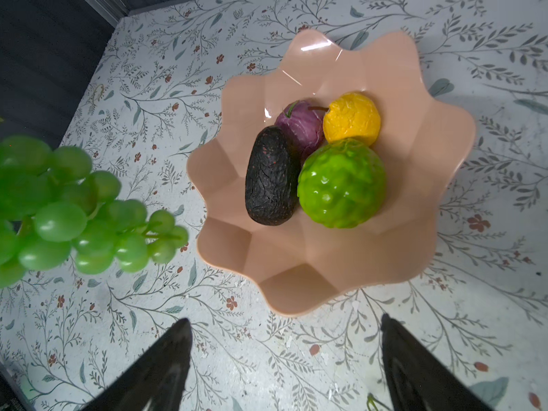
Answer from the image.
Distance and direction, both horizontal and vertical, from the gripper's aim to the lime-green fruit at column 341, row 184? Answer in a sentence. Go 1.6 inches right and 0.9 inches up.
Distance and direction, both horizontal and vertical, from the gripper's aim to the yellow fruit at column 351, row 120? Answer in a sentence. Go 2.2 inches right and 2.2 inches up.
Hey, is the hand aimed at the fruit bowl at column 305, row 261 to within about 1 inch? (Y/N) N
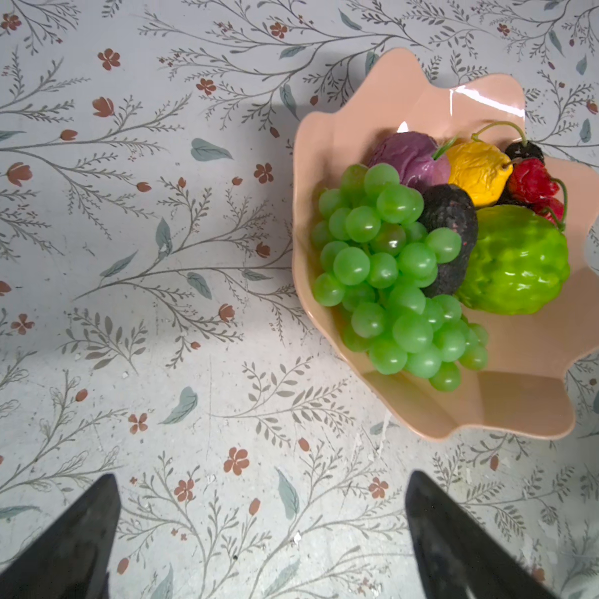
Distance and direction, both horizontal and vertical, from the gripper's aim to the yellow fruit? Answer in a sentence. Go 6.2 inches right and 2.3 inches up.
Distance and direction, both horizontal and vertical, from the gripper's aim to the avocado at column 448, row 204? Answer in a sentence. Go 4.4 inches right and 1.8 inches up.
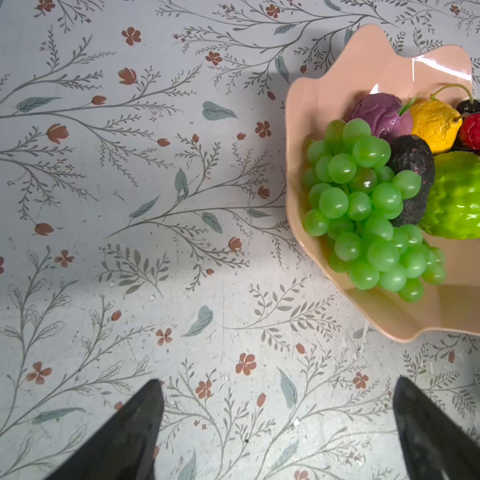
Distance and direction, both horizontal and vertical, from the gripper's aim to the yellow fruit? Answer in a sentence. Go 5.5 inches right and 2.8 inches up.
